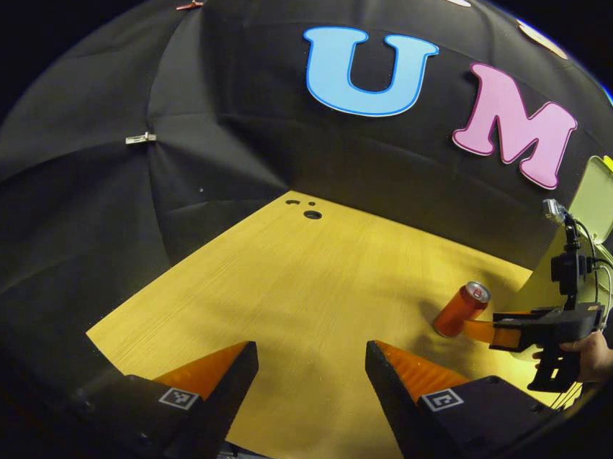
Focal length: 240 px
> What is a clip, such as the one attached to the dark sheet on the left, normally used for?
Holding material in place
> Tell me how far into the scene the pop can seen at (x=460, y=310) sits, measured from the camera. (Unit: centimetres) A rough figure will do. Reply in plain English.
That's 29 cm.
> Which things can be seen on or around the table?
A can, gripper devices with orange fingers, two colourful letters, a dark backdrop and a person's hand are visible.
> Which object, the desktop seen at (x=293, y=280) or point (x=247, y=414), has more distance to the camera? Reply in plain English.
Probably the desktop seen at (x=293, y=280).
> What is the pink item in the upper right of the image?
It is a decorative letter M.
